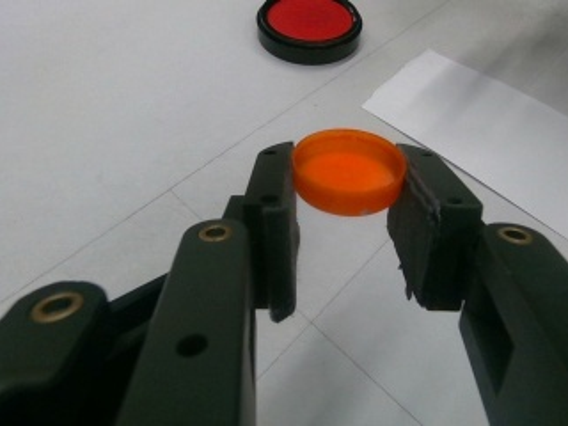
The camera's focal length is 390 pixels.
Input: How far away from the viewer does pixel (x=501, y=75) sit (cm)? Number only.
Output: 23.9
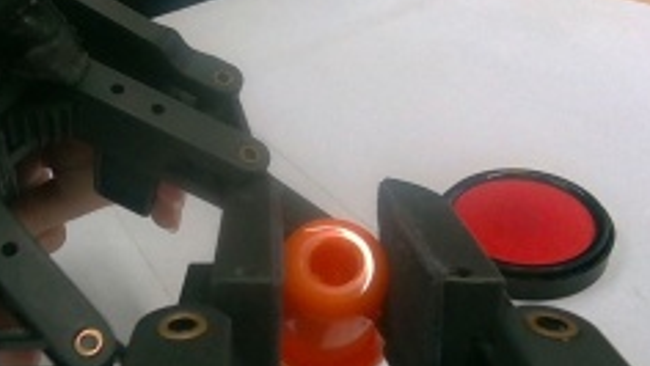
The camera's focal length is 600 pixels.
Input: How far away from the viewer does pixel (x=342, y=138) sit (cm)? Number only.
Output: 33.6
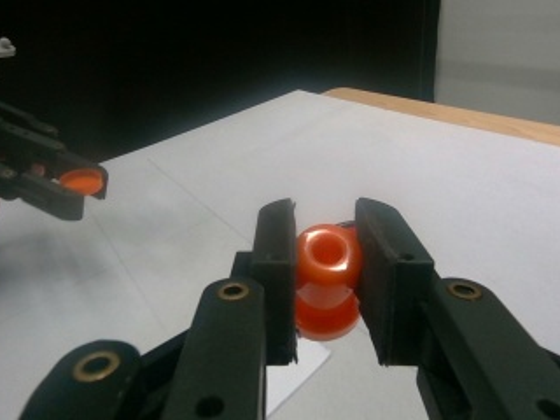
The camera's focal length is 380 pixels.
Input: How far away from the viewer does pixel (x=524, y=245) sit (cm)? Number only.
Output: 26.1
